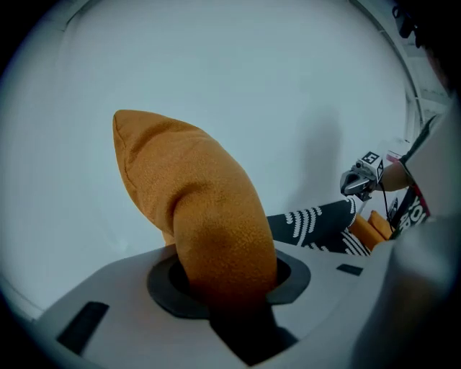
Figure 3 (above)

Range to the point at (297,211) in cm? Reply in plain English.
The distance between the lens and the point at (297,211) is 68 cm.
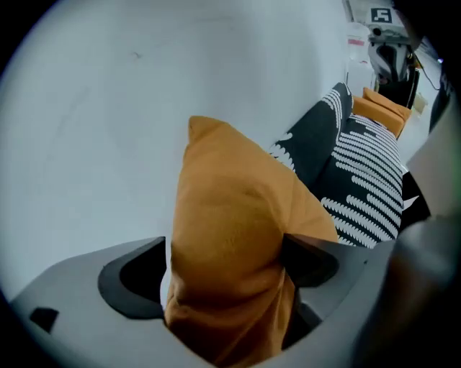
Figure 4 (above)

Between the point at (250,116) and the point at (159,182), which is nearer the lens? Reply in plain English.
Between the point at (250,116) and the point at (159,182), the nearer to the camera turns out to be the point at (159,182).
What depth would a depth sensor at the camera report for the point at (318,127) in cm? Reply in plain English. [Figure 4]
The z-distance from the camera to the point at (318,127) is 32 cm.
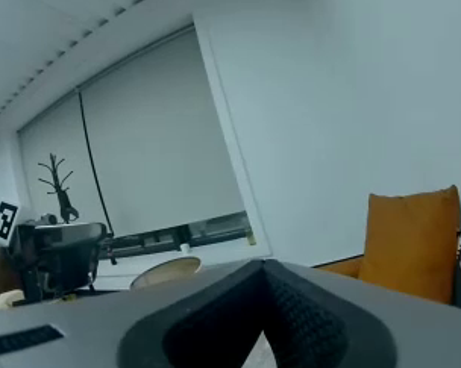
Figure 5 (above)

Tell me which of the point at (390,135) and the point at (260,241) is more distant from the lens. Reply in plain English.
Out of the point at (390,135) and the point at (260,241), the one further from the camera is the point at (260,241).
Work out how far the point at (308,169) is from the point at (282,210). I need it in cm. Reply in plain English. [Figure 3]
A string stretched from the point at (308,169) to the point at (282,210) would measure 31 cm.
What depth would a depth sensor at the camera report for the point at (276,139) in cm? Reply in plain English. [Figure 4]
The camera sees the point at (276,139) at a depth of 25 cm.
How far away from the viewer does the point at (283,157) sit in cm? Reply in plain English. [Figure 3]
The point at (283,157) appears at a camera distance of 51 cm.
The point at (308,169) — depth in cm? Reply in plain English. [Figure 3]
The distance from the camera to the point at (308,169) comes out to 56 cm.
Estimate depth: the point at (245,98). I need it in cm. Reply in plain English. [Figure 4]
The estimated depth of the point at (245,98) from the camera is 16 cm.
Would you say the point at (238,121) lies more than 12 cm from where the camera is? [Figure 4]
Yes.
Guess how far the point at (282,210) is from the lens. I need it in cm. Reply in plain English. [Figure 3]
Looking through the camera, the point at (282,210) is about 67 cm away.
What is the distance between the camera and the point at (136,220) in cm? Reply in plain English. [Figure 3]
The photo places the point at (136,220) at a depth of 58 cm.
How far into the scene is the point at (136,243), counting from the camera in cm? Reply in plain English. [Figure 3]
Looking through the camera, the point at (136,243) is about 67 cm away.
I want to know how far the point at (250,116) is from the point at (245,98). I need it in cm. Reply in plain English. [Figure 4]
From the point at (250,116) to the point at (245,98) it is 3 cm.
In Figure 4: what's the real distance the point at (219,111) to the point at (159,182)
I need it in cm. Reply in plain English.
The estimated distance from the point at (159,182) to the point at (219,111) is 14 cm.
